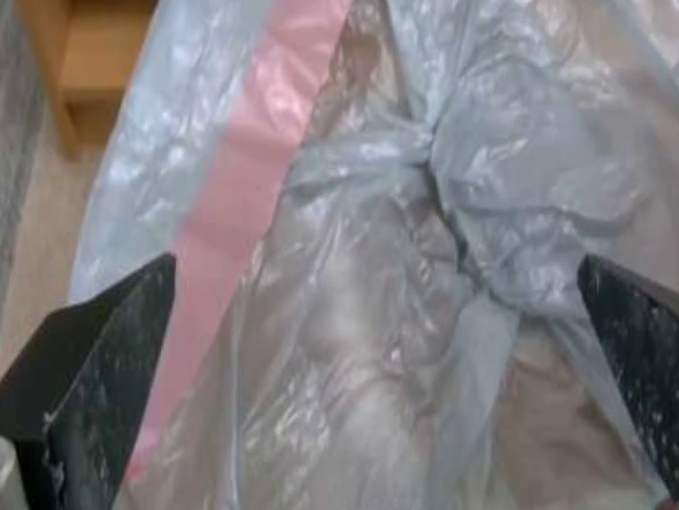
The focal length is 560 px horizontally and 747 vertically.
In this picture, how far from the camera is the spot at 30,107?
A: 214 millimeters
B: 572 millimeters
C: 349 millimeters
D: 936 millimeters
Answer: B
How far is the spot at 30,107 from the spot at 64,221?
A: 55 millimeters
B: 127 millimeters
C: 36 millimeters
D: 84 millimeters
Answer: B
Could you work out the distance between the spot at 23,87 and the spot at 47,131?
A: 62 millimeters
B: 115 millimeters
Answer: A
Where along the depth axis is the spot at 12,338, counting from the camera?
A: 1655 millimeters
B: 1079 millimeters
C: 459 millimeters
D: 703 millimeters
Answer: C
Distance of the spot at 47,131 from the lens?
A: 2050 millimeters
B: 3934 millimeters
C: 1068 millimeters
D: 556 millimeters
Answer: D
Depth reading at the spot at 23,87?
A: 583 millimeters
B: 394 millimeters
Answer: A
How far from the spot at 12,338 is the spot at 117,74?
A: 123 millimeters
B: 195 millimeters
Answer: B
